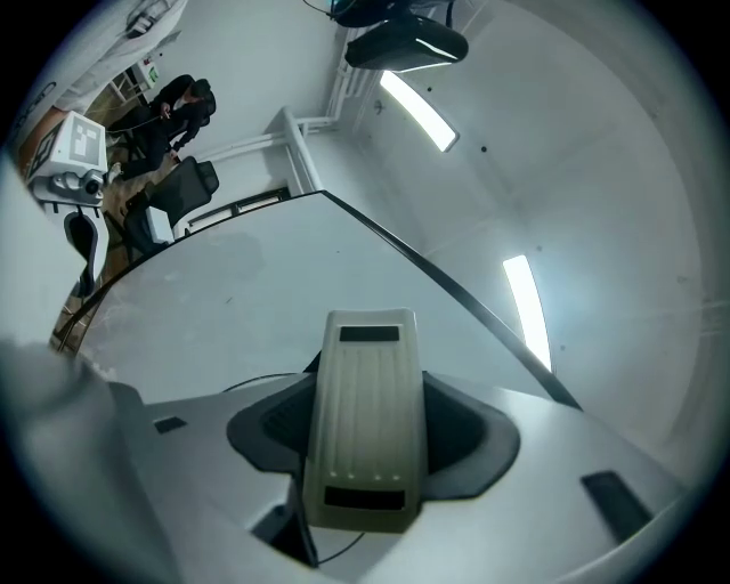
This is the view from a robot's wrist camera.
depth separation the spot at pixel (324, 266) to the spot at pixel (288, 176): 197 cm
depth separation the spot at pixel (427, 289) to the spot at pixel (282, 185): 205 cm
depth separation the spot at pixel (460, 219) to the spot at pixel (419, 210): 43 cm
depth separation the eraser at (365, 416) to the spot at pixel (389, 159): 205 cm
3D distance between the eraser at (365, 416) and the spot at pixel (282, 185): 304 cm
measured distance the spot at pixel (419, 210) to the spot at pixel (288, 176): 200 cm
